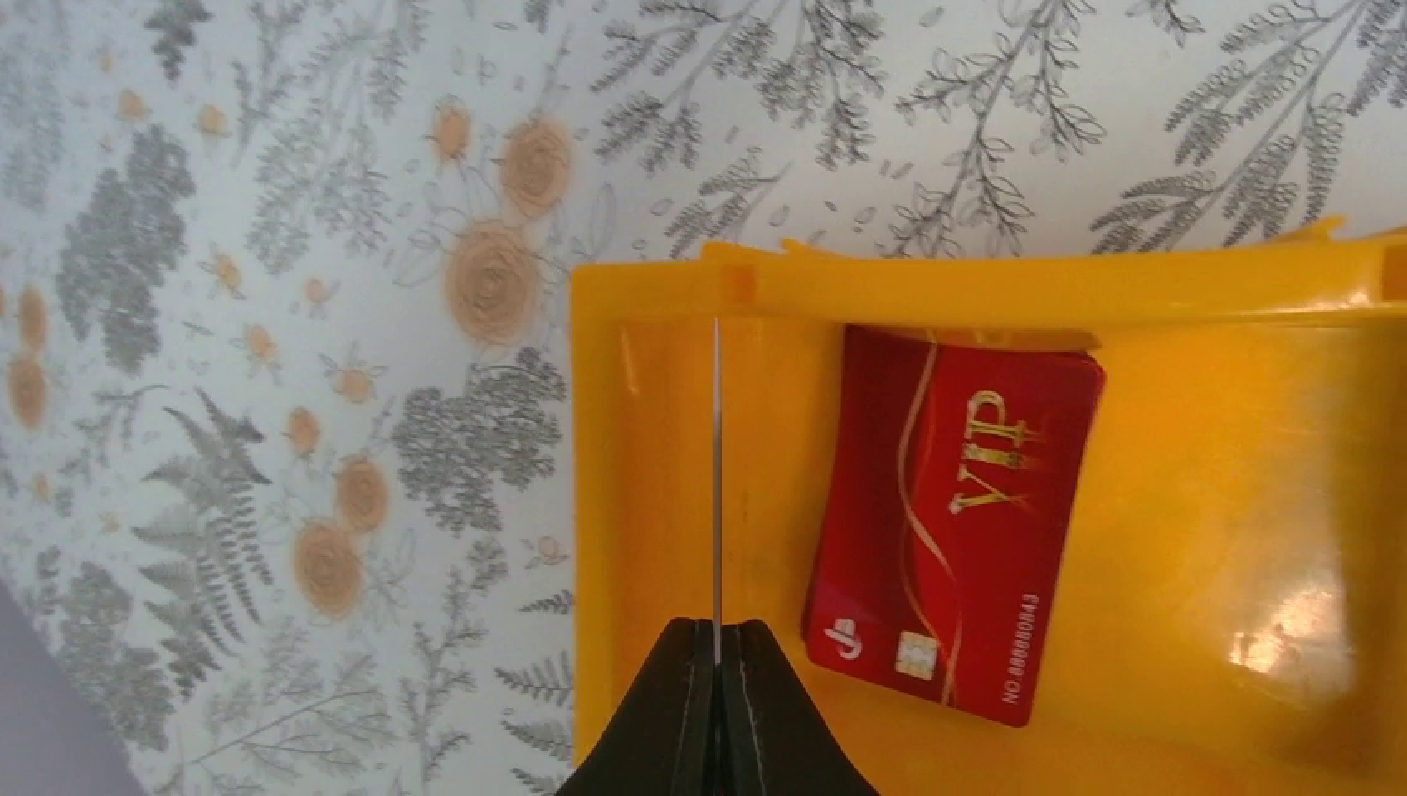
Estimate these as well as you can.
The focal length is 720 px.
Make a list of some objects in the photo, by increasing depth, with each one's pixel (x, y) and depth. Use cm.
- yellow plastic box: [1230, 617]; 16.0 cm
- red VIP card: [956, 470]; 16.6 cm

